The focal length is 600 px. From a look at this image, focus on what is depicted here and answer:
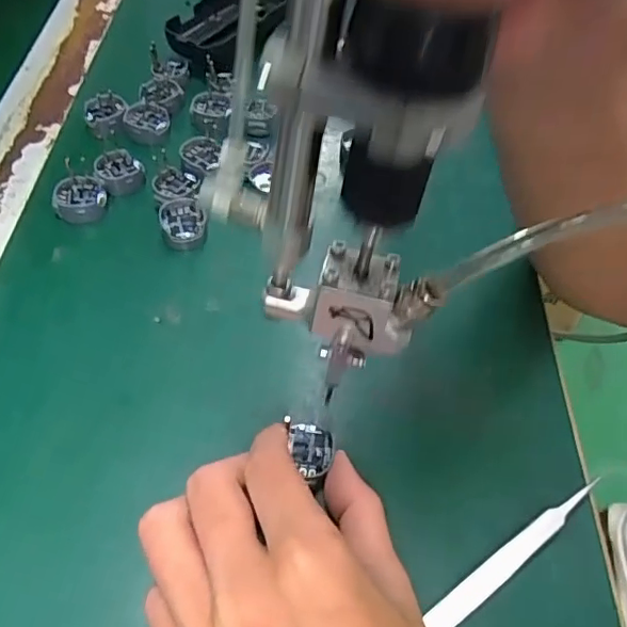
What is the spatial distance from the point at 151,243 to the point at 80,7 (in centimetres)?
28.1

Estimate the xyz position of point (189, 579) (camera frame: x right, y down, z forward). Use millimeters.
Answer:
(-39, 83, 187)

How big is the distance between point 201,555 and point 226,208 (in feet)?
0.360

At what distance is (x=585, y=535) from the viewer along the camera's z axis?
0.240 m

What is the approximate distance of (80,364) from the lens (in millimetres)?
290

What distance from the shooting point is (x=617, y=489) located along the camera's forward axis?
3.533 ft

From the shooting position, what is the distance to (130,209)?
0.357 m

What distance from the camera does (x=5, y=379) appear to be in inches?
11.13

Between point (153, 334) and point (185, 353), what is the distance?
21mm

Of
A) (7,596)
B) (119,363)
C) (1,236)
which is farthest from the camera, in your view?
(1,236)

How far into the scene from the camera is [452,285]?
0.611 feet

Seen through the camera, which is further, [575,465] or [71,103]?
[71,103]

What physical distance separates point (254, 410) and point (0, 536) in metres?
0.116

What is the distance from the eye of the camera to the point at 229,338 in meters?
0.296

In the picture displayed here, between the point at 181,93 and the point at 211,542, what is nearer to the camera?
the point at 211,542

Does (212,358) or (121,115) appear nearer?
(212,358)

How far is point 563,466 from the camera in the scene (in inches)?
10.35

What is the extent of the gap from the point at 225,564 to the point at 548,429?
160 millimetres

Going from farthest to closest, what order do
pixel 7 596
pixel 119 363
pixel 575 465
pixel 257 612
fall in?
pixel 119 363
pixel 575 465
pixel 7 596
pixel 257 612

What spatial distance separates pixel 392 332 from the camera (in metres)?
0.193

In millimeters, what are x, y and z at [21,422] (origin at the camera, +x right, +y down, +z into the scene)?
(-131, 49, 270)

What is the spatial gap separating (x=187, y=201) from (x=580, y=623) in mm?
275

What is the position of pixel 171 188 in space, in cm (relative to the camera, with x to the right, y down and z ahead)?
(-8.3, -7.3, 35.2)
